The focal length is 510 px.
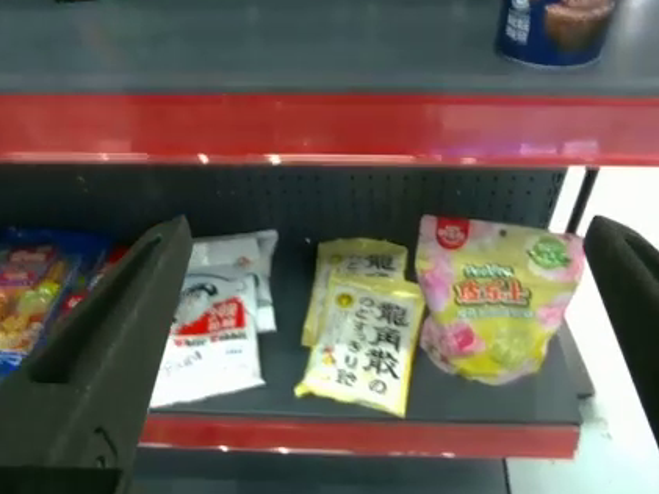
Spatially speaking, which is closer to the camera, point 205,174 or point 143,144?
point 143,144

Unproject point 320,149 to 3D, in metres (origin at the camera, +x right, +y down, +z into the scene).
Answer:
(-0.005, -0.057, 0.303)

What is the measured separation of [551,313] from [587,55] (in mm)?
323

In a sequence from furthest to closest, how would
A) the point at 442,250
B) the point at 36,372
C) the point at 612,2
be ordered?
the point at 442,250 > the point at 612,2 > the point at 36,372

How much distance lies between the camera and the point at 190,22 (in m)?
0.39

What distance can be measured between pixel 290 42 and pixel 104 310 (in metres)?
0.30

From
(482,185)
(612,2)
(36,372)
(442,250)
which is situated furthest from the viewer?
(482,185)

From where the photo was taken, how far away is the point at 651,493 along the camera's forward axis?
0.99 meters

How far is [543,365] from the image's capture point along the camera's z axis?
2.081ft

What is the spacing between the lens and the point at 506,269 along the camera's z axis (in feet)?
1.76

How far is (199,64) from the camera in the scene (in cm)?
32.8

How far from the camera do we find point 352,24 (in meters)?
0.37

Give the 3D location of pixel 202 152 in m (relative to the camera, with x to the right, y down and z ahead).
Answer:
(-0.074, -0.056, 0.308)

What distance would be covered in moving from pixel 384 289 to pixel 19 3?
50.2 centimetres

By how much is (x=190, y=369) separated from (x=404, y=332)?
0.27m

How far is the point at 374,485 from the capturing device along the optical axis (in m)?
0.93

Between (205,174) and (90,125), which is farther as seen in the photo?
(205,174)

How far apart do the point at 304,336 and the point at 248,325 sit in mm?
74

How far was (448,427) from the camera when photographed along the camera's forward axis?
1.924 feet

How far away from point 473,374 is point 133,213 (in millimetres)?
537

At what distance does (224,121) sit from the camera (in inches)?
11.87

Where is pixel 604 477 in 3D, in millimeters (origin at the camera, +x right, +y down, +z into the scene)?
(556, 466, 1011)

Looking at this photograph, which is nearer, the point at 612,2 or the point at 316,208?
the point at 612,2
